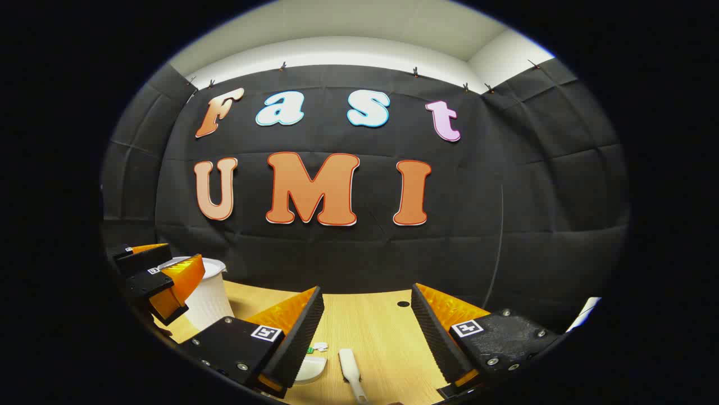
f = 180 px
What's the depth of the point at (488, 115) in this frame in cm? Return JSON.
Answer: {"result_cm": 84.8}
What distance separates the point at (294, 253) from the camera in cm? Return JSON.
Answer: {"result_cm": 70.8}
So how far away from us is the point at (348, 237) in this picture in cm? Return JSON.
Answer: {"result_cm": 73.0}
